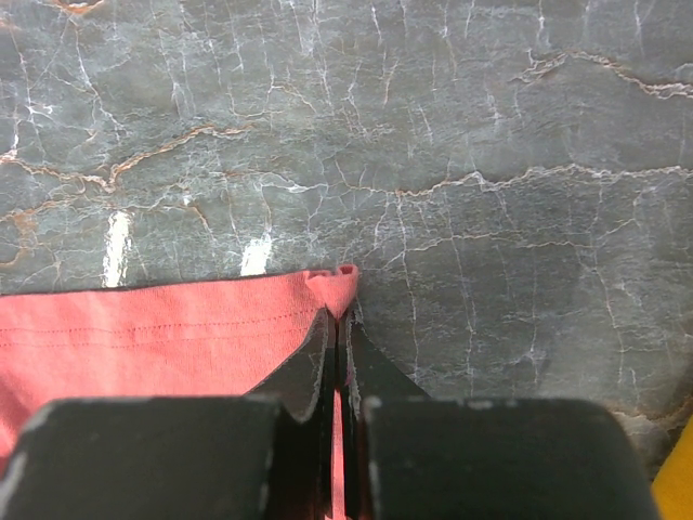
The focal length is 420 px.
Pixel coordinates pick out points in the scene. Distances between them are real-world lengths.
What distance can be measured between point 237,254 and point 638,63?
0.14 m

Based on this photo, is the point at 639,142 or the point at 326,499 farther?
the point at 639,142

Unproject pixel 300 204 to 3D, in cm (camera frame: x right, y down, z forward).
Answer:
(-1.6, -2.0, 15.1)

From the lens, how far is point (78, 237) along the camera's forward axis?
0.17m

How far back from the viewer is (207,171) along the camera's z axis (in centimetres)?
15.7

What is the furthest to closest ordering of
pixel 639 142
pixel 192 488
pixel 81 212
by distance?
pixel 81 212, pixel 639 142, pixel 192 488

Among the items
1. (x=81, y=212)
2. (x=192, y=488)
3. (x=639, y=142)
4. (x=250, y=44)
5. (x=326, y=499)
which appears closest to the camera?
(x=192, y=488)

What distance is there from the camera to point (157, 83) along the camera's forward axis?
15.6 centimetres

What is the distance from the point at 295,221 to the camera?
0.499 feet

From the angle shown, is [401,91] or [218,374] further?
[218,374]

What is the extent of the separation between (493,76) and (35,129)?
6.93 inches

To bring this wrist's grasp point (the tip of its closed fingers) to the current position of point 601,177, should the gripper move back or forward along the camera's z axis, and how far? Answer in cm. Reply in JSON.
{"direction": "back", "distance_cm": 1.8}

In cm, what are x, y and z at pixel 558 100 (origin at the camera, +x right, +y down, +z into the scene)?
(6.6, -5.0, 13.0)

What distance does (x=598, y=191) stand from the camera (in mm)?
131

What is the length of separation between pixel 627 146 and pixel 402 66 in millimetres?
74

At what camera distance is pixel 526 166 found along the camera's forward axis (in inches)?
5.30

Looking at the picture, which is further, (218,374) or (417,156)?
(218,374)

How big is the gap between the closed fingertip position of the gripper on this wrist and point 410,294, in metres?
0.03

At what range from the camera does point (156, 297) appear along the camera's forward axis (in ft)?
0.55

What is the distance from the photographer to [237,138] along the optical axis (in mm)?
153

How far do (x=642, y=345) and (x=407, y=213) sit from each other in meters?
0.09

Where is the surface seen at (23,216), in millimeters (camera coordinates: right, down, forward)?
(-135, -19, 176)

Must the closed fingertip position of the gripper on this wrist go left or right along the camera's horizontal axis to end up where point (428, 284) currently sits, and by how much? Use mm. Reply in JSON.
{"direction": "right", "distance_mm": 31}

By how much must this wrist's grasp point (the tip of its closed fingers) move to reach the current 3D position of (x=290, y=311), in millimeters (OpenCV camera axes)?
(-18, -2, 7)

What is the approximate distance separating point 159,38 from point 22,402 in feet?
0.53

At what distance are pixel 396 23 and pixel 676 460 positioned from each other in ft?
0.53

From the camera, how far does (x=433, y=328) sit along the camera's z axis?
14.7 centimetres
